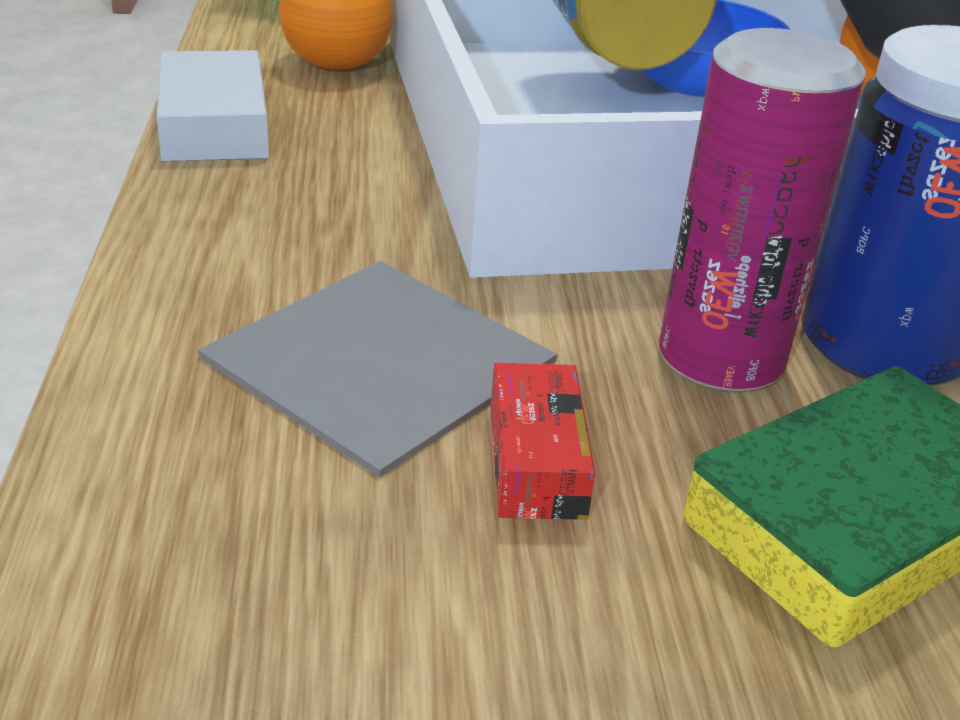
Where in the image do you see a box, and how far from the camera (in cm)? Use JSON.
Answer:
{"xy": [211, 106], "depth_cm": 59.0}

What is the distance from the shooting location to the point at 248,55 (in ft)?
2.136

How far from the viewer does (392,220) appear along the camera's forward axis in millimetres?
556

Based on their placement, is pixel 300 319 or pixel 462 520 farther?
pixel 300 319

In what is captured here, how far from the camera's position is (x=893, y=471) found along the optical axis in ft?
1.236

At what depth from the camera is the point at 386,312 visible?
0.482 metres

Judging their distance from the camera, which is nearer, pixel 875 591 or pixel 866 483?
pixel 875 591

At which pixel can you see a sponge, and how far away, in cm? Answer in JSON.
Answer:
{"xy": [840, 503], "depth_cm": 36.2}

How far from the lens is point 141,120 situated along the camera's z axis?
2.202 metres

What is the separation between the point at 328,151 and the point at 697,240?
259 mm

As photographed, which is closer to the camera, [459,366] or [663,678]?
[663,678]

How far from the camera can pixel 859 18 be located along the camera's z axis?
612 mm

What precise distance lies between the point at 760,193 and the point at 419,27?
286 mm

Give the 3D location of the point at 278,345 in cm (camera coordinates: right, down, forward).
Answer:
(-8.1, -0.6, 45.8)

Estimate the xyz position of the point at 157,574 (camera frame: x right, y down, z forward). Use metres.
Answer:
(-0.102, 0.068, 0.358)

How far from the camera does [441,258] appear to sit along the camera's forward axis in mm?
529

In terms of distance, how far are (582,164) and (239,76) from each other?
23.2 cm

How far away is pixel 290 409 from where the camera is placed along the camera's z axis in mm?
424

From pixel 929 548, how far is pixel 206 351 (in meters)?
0.275
